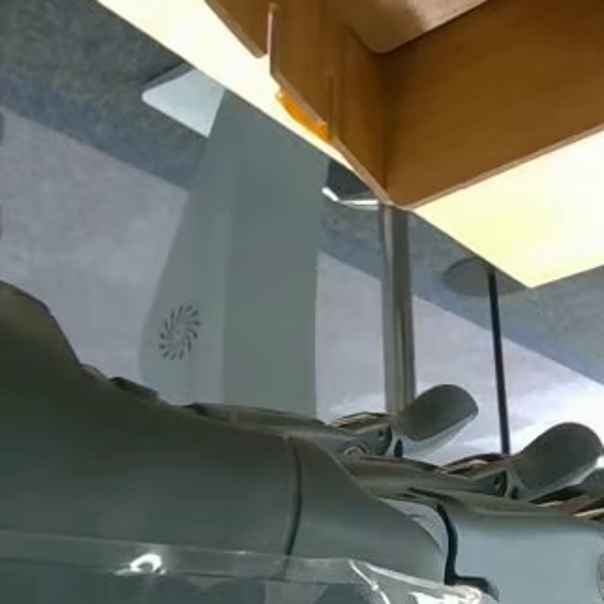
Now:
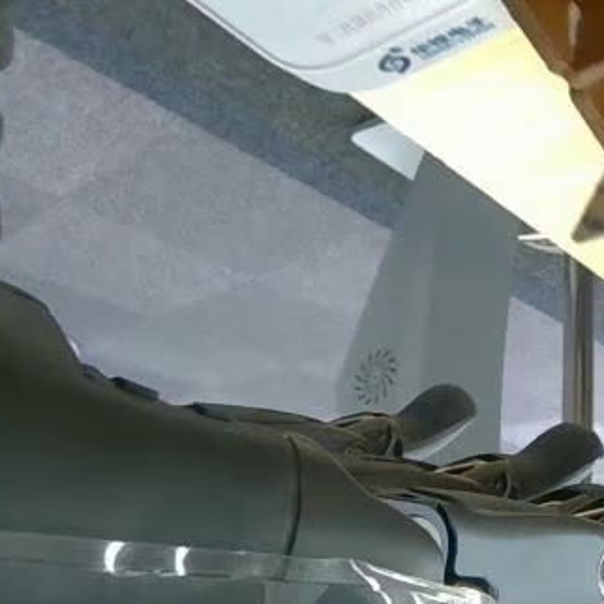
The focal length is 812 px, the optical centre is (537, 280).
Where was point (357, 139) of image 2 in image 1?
[148, 98]
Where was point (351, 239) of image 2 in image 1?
[157, 209]
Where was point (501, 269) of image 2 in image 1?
[312, 226]
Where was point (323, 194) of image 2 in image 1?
[120, 160]
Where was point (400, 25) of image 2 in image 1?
out of view
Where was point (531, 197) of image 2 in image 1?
[194, 39]
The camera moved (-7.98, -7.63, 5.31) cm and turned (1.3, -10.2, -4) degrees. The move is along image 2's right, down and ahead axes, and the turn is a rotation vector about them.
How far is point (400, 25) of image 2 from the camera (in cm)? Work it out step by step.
In image 1: out of view, so can't triangulate
Estimated depth ~ 21.4 cm
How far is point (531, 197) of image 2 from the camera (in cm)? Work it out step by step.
In image 1: (194, 39)
Lens distortion: small
With the camera's turn undone = (194, 39) rotated by (-1.3, 10.2, 4) degrees = (371, 54)
Shift in x = 371 - 531 = -160 px
Pixels from centre = 371 - 537 = -166 px
Depth = (focal length * move right - pixels from centre * move ahead) / shift = (812 * (-7.98) - (-166) * 5.31) / (-160) = (-6479.76 - (-881.46)) / (-160) = -5598.3 / (-160) = 35.0 cm
